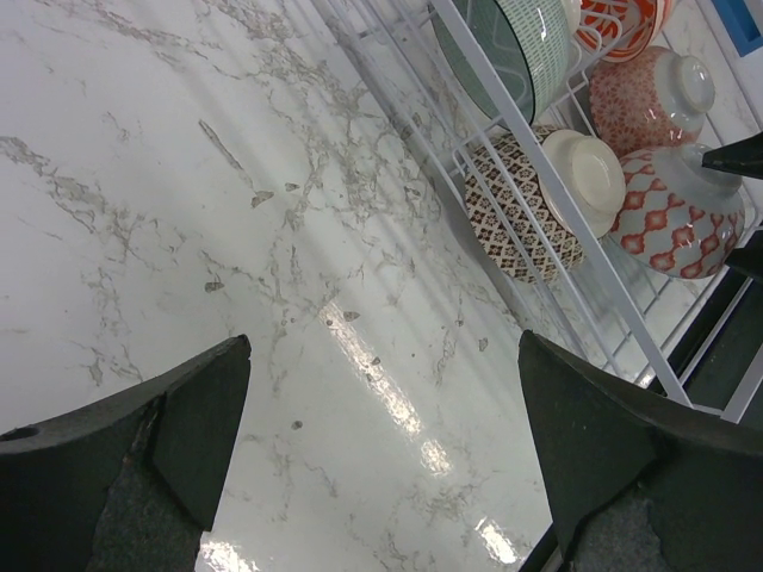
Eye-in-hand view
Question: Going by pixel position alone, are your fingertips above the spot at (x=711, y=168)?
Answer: No.

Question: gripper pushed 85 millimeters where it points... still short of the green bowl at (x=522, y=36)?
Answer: Yes.

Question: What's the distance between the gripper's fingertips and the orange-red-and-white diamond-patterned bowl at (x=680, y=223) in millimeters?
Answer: 272 millimeters.

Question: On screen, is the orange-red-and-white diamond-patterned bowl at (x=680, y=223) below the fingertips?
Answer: No.

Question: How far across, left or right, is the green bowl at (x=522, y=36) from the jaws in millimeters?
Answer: Right 71 millimeters.

